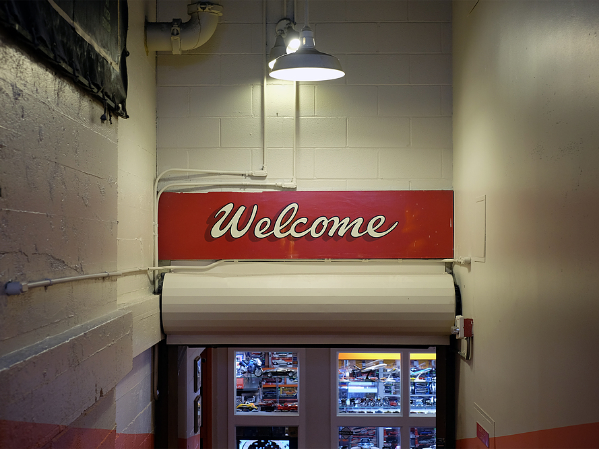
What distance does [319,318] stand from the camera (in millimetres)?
3770

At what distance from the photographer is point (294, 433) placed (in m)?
7.48

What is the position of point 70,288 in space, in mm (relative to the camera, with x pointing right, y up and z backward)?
(-938, -262, -2277)

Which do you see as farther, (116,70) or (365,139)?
(365,139)

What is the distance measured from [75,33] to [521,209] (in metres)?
2.12

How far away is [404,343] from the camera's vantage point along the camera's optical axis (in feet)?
13.0

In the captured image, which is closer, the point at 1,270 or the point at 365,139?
the point at 1,270

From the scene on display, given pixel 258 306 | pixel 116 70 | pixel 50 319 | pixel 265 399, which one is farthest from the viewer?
pixel 265 399

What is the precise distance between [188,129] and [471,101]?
1973 millimetres

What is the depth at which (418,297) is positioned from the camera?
3.76m

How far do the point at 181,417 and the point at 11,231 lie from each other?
9.03 ft

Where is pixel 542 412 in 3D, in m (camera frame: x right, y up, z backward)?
(1.05, -0.82, -2.39)

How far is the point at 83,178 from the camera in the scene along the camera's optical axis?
7.92ft

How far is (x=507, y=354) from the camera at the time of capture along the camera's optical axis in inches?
112

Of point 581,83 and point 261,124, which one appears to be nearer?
point 581,83

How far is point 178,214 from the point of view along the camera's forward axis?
3.98 m

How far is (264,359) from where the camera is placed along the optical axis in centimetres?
772

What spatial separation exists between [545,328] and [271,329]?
6.43 feet

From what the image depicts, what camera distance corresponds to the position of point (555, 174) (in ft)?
7.38

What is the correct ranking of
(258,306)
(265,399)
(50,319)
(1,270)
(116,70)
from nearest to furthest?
(1,270) → (50,319) → (116,70) → (258,306) → (265,399)

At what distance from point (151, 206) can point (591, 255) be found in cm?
285

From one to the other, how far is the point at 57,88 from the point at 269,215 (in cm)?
201

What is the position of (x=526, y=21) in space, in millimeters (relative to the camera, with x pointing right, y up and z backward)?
(1054, 944, -2559)
